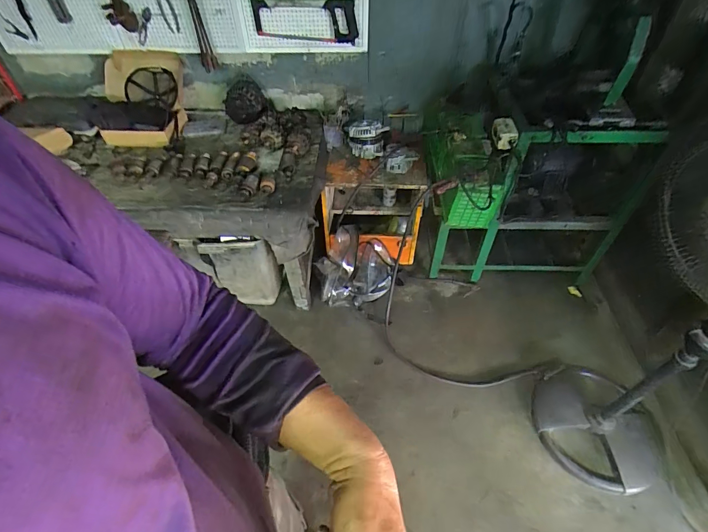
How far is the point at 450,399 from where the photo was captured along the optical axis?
4.530ft

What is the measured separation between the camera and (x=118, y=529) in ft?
0.616

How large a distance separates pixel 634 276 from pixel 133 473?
1844 mm

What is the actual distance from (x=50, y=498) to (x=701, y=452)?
162.5cm

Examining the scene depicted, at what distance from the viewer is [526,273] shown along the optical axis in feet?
5.800

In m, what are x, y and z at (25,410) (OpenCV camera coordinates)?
(-0.138, 0.060, 0.156)

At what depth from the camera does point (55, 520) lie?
15.8cm

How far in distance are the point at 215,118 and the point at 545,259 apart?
1608 millimetres

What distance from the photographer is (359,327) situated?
1562 mm

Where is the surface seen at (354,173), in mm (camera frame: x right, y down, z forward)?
(1, -378, 1518)

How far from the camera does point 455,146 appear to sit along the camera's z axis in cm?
145.9

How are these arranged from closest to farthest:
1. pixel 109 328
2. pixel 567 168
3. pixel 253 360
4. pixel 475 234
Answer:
1. pixel 109 328
2. pixel 253 360
3. pixel 567 168
4. pixel 475 234

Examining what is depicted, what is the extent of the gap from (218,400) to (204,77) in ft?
5.475

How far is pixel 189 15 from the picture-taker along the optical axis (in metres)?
1.442

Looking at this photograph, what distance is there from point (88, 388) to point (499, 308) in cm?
168.0

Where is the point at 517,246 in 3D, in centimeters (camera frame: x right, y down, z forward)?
(69.1, -8.2, 157.3)

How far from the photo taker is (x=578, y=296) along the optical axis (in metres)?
1.710

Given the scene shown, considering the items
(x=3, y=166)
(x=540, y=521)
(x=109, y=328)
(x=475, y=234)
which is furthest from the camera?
(x=475, y=234)

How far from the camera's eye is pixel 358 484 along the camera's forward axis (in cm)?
29.4

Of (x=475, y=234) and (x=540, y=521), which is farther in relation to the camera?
(x=475, y=234)

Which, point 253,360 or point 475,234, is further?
point 475,234

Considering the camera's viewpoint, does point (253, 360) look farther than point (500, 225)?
No

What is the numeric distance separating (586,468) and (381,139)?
1.391m
